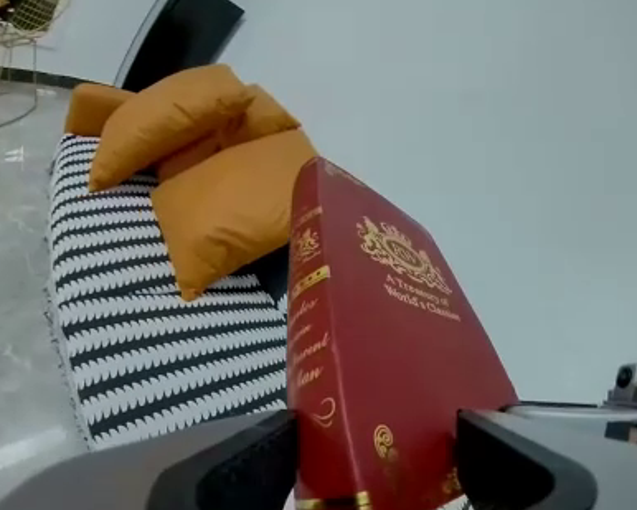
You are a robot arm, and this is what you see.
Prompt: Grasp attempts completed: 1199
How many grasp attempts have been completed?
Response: 1199 grasp attempts have been completed.

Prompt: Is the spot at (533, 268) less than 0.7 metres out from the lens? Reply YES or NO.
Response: YES.

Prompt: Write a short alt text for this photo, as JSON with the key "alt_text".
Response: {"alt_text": "A gripper holds a hardback volume near a seat with a patterned cover and a pile of cushions."}

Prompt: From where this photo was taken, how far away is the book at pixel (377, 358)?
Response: About 0.089 metres.

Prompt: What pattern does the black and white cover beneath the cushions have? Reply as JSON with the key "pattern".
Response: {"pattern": "jagged stripes"}

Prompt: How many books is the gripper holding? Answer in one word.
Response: One

